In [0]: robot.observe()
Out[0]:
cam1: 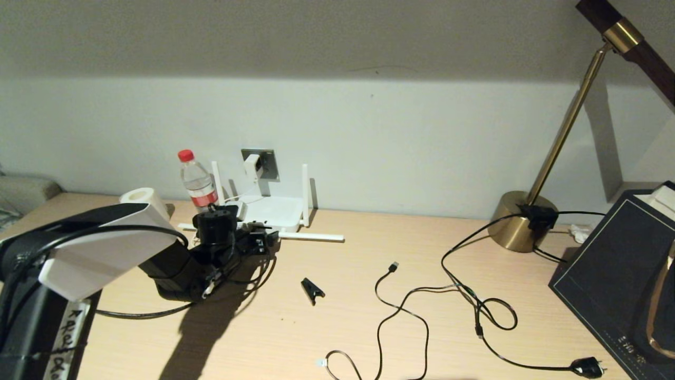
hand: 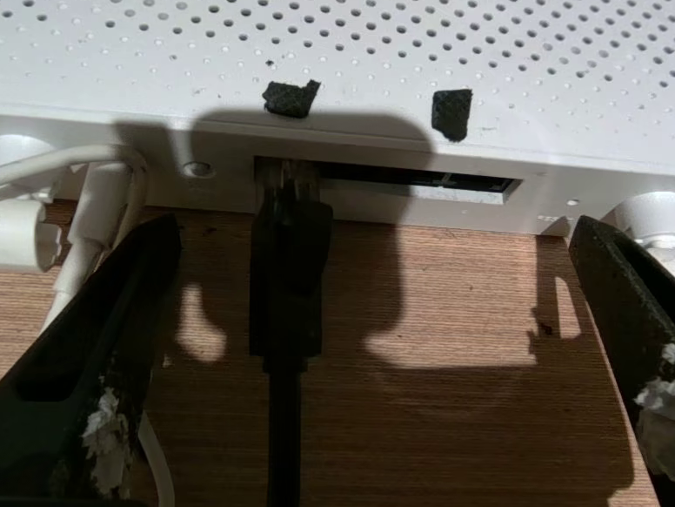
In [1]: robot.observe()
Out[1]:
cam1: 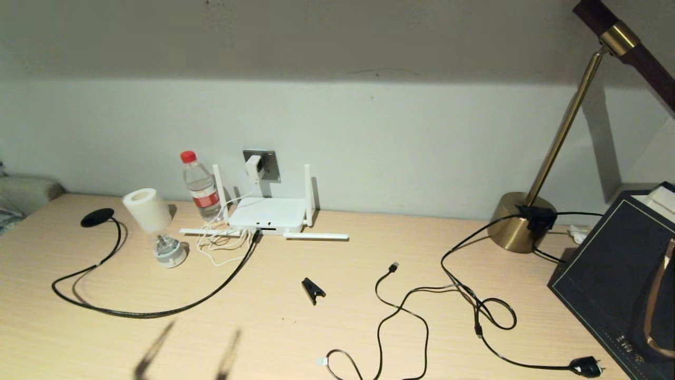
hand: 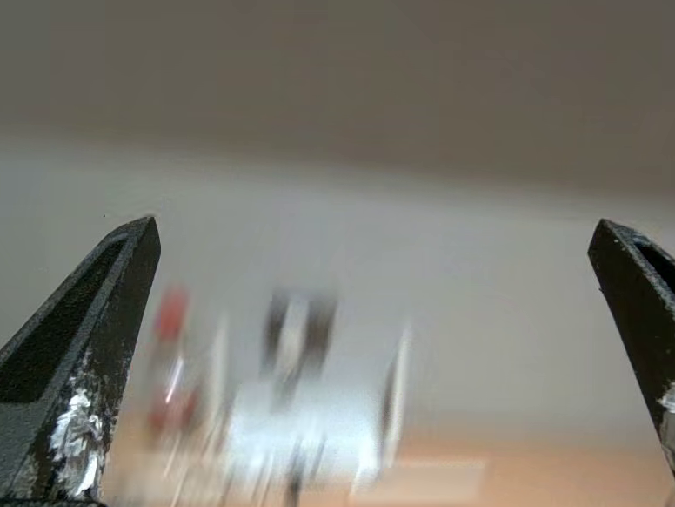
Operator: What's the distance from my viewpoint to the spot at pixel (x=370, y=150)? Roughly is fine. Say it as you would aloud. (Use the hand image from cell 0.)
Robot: eleven centimetres
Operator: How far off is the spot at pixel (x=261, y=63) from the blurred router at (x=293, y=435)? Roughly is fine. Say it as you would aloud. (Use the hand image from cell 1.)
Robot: forty-seven centimetres
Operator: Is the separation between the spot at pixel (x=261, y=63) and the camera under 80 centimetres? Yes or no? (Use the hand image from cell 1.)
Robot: yes
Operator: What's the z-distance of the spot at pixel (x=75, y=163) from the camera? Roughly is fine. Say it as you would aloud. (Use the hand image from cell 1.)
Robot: seventy-one centimetres
